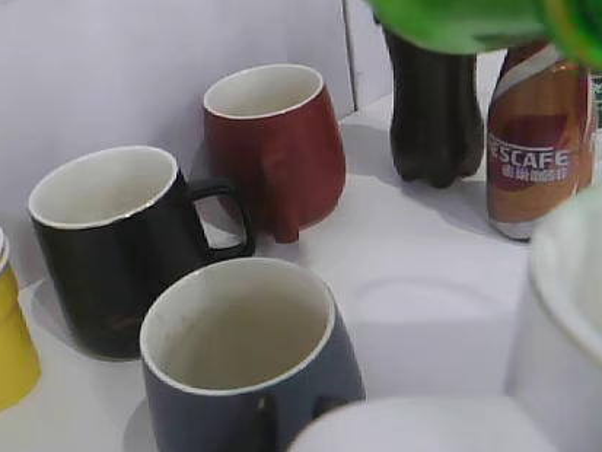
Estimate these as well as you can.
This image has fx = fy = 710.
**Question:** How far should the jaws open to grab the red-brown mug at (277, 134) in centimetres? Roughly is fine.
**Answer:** The red-brown mug at (277, 134): about 9 centimeters.

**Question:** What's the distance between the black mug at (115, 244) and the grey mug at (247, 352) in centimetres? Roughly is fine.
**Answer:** About 9 centimeters, straight-line.

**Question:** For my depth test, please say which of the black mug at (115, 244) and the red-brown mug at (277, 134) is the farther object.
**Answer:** The red-brown mug is deeper.

